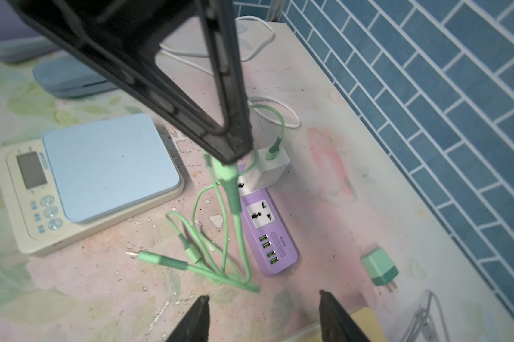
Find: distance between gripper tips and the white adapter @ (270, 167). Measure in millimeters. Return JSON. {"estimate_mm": 196}
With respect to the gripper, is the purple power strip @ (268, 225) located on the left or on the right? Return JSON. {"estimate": "right"}
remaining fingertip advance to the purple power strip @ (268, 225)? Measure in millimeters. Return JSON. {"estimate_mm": 181}
